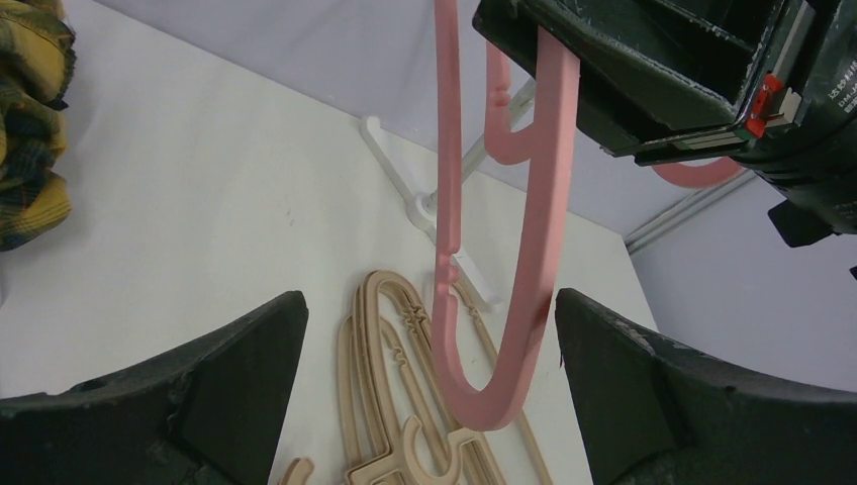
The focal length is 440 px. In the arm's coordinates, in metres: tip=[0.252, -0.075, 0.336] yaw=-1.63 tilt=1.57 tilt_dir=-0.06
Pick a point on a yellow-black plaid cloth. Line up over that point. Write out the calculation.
Yellow-black plaid cloth: pixel (36, 55)
Spot straight below the gripper: (224, 477)
Error right in the image ≈ -0.242 m
Error up in the image ≈ 0.259 m
Image right, in the arm's axes = (cos(yaw), sin(yaw)) = (cos(-1.63), sin(-1.63)) = (-0.059, -0.998)
Image up, in the arm's axes = (-sin(yaw), cos(yaw)) = (0.998, -0.059)
Move = error right · image right + error up · image up = -0.242 · (-0.059, -0.998) + 0.259 · (0.998, -0.059) = (0.273, 0.226) m
Goal = tip + move = (0.252, -0.075) + (0.273, 0.226) = (0.525, 0.151) m
Length of the move = √(0.273² + 0.226²) = 0.354 m
Lined up already (within 0.02 m)? 0.354 ≥ 0.02, so no
